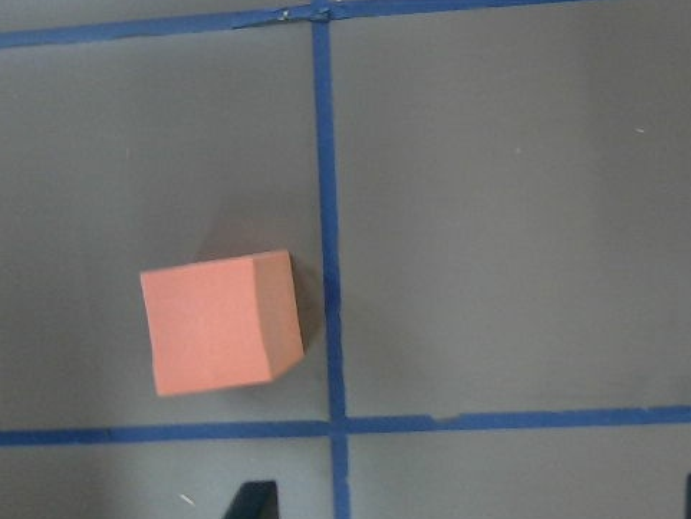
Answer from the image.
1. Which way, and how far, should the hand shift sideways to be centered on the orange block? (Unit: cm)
left 11.3
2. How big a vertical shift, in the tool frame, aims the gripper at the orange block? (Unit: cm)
up 1.0
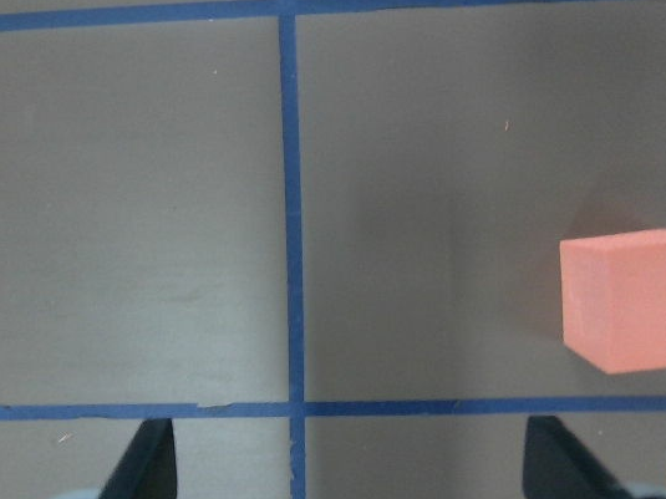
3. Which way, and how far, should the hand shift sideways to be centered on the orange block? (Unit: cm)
right 14.5
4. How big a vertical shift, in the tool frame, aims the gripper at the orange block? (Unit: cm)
up 1.5
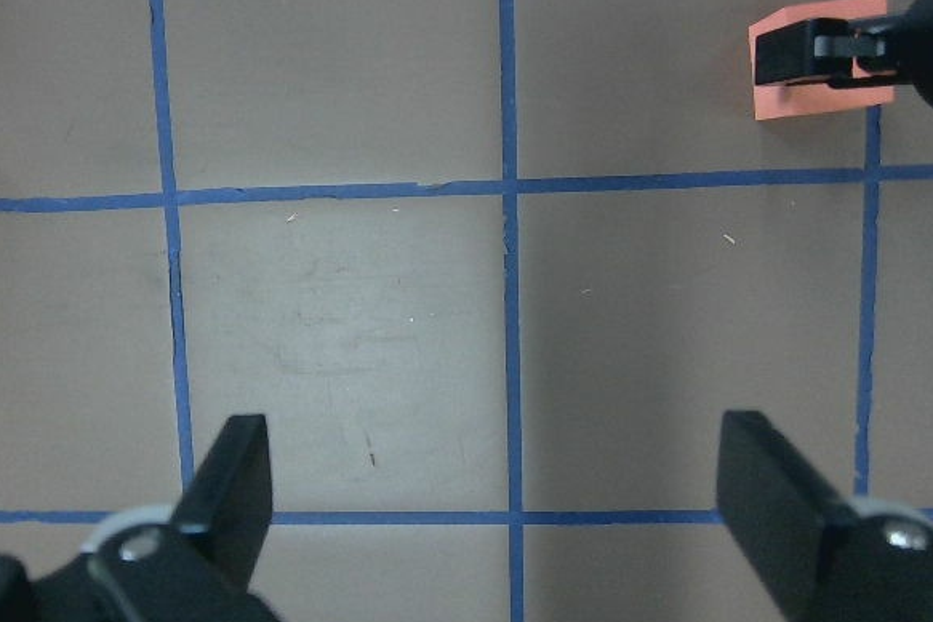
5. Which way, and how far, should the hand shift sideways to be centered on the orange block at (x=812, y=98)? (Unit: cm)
right 19.8
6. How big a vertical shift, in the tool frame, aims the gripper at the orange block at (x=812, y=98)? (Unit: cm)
up 6.6
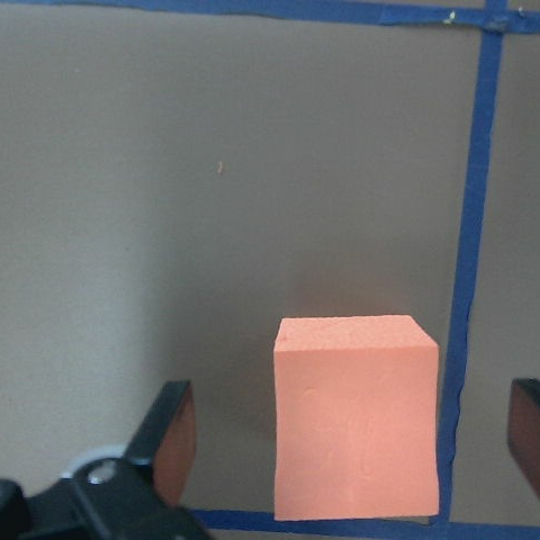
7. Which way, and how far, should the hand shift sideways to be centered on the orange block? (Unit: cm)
right 0.4
